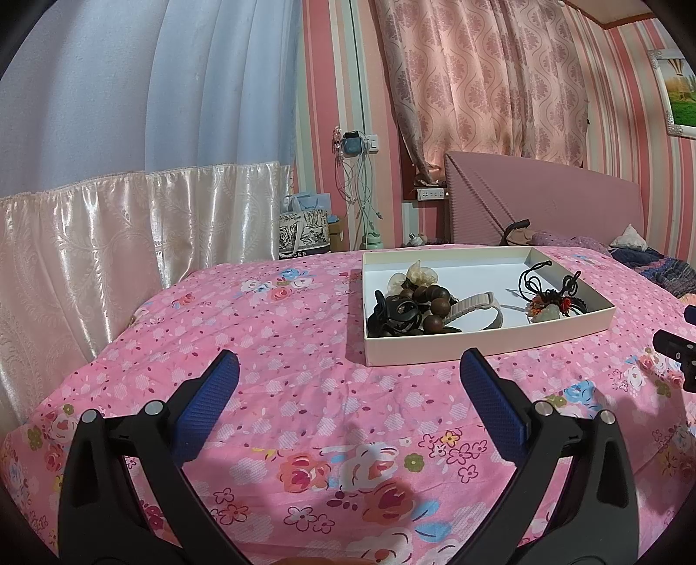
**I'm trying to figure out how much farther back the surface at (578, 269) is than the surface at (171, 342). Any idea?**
Around 0.093m, I think.

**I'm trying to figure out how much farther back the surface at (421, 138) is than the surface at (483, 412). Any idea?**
Around 1.099m, I think.

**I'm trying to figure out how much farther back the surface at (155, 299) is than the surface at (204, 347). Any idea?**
Around 0.141m, I think.

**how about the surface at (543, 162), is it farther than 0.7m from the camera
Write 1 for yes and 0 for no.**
1

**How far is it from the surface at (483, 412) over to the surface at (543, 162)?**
They're about 1.726m apart.

